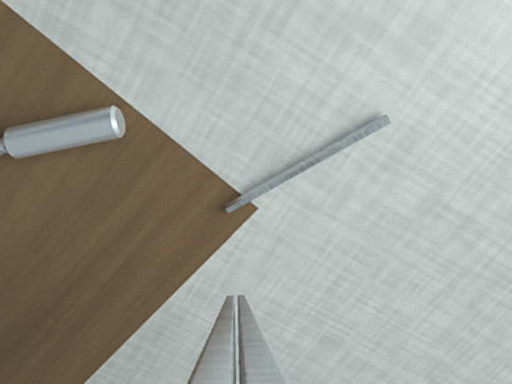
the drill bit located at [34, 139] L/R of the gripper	Left.
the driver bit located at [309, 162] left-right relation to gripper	Right.
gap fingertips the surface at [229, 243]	5.0 centimetres.
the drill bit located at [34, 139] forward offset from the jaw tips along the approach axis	3.8 centimetres.
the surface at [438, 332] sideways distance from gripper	Right: 10.0 centimetres.
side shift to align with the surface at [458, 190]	Right: 9.5 centimetres.
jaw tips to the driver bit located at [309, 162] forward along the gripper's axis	4.5 centimetres.
